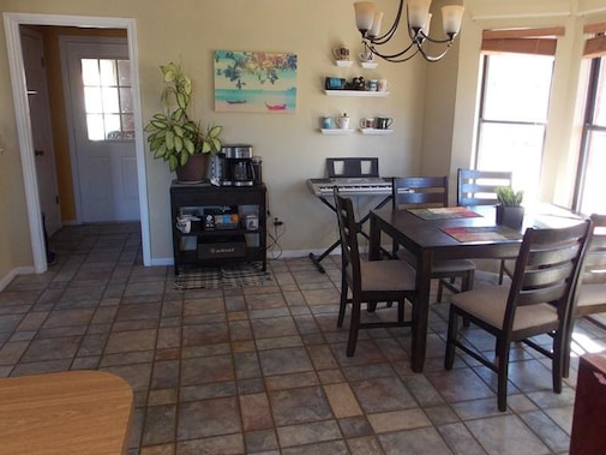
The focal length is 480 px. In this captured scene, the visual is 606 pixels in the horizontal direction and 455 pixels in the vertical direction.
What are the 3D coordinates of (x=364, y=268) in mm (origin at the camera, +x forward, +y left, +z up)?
(2955, -377, -248)

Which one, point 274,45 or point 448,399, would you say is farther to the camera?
point 274,45

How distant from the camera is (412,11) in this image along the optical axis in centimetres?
230

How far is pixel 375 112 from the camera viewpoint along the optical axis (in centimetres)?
441

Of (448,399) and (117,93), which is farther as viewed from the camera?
(117,93)

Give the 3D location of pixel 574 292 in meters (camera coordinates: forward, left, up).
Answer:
(2.42, -1.39, -0.33)

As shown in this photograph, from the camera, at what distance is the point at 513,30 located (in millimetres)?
3631

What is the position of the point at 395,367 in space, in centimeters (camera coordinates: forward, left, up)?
(273, -52, -79)

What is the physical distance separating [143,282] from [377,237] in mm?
1975

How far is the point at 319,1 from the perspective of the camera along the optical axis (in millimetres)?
4073

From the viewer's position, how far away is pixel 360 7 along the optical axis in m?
2.43

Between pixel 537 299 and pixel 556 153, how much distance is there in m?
1.92

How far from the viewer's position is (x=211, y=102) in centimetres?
414

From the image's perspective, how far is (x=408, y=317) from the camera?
3.33 metres

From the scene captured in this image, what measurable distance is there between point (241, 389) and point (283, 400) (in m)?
0.24

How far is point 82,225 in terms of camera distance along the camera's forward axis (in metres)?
5.70

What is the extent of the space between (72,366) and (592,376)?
2.56 meters

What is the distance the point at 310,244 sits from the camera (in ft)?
15.3

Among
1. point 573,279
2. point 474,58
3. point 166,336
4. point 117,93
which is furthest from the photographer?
point 117,93

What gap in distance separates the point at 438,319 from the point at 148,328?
6.40 feet

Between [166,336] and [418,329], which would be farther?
[166,336]

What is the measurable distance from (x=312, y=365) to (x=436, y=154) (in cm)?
237

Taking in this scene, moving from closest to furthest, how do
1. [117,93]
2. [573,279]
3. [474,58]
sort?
[573,279]
[474,58]
[117,93]
